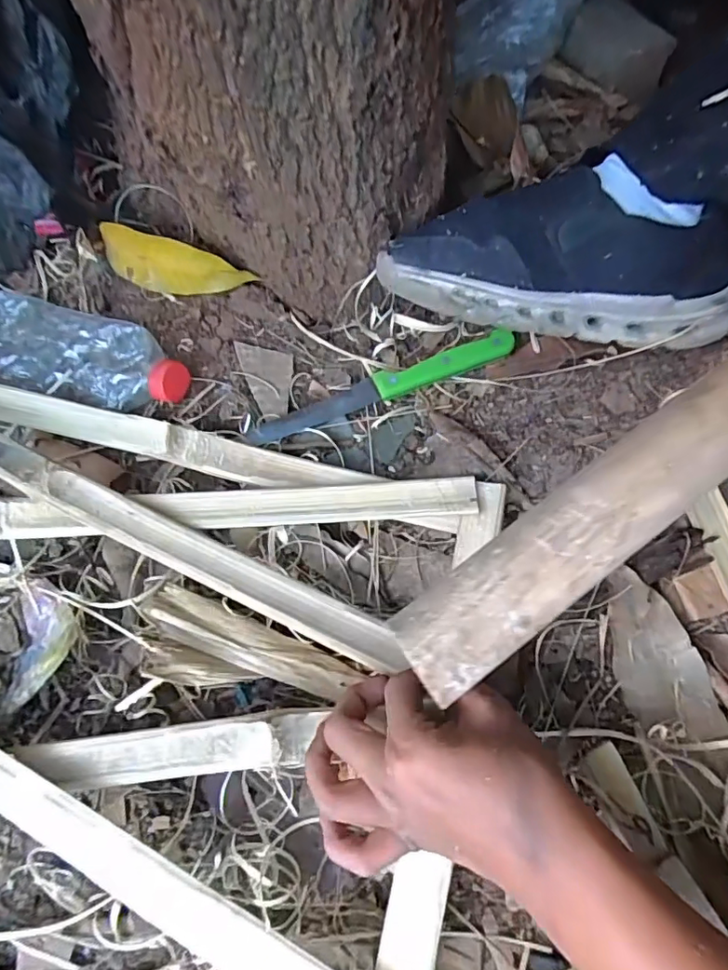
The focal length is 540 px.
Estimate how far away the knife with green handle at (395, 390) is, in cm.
42.1
